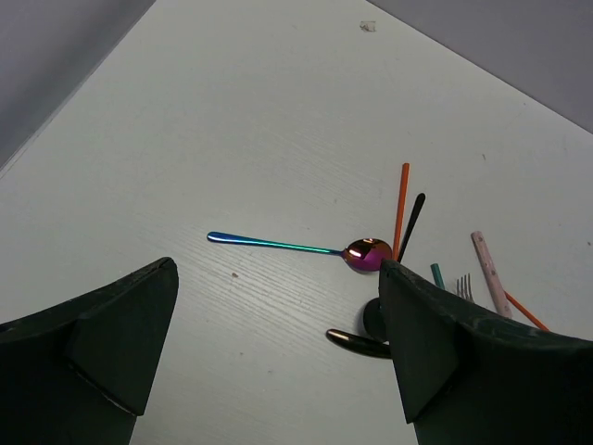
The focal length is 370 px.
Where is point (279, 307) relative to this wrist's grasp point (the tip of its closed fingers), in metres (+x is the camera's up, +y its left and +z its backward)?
(-0.070, 0.006, -0.239)

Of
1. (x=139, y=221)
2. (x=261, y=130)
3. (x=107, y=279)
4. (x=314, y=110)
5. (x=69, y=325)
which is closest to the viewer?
(x=69, y=325)

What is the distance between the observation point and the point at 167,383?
340mm

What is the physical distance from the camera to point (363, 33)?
0.55 meters

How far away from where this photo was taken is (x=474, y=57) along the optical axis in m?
0.59

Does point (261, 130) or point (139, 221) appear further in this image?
point (261, 130)

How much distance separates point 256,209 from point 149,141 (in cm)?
14.3

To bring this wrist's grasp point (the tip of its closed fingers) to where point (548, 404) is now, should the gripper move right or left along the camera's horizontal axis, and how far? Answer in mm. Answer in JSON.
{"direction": "right", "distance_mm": 45}

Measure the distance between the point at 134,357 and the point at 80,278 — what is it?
0.28 m

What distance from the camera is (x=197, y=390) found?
0.34m

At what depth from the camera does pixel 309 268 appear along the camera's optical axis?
0.41m

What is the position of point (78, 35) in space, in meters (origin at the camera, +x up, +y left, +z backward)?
(0.222, 0.246, -0.419)

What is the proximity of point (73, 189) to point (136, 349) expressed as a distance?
1.065 ft

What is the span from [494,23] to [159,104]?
50.2 centimetres

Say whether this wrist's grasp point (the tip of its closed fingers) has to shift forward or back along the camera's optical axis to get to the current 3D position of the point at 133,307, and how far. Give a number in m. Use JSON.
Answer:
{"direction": "back", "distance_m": 0.041}

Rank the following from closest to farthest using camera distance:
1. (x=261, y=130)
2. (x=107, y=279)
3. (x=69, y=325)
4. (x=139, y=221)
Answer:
(x=69, y=325) → (x=107, y=279) → (x=139, y=221) → (x=261, y=130)

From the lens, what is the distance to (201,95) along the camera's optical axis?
44.7 centimetres

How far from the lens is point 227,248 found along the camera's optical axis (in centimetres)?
39.5

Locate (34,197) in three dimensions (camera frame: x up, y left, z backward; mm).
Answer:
(28, 255, -360)

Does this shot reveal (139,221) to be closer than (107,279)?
No

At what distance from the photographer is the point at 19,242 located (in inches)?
13.56

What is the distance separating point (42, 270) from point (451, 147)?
20.81 inches

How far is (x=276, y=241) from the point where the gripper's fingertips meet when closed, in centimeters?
26.2

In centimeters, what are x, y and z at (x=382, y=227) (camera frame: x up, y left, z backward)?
(-0.2, -11.5, -45.3)

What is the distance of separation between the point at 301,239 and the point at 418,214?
166mm

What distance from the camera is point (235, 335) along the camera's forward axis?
0.37 metres

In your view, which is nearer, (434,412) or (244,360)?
(434,412)
